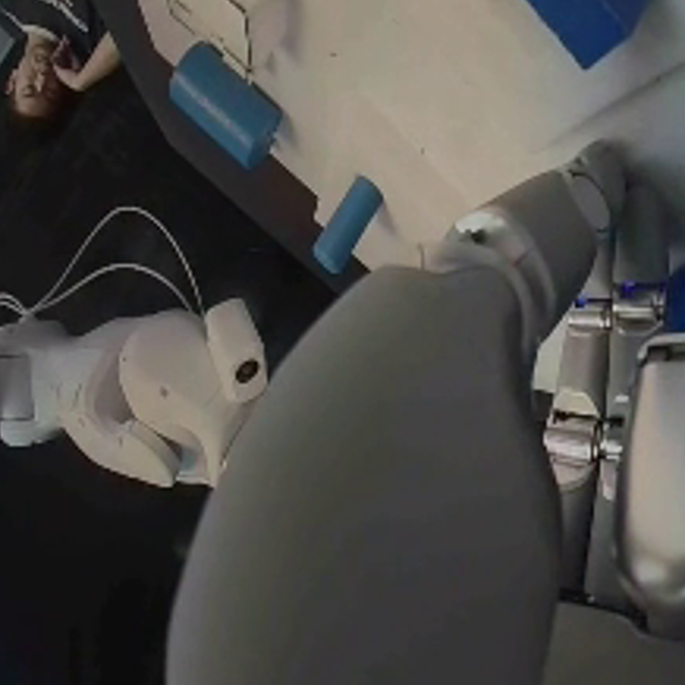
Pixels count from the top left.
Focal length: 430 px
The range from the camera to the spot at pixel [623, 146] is 10 centimetres.
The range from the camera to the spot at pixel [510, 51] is 10 centimetres.
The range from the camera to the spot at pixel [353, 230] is 20 centimetres.
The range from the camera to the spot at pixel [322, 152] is 24 centimetres.
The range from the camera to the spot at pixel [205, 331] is 33 centimetres.
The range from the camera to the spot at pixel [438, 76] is 13 centimetres.
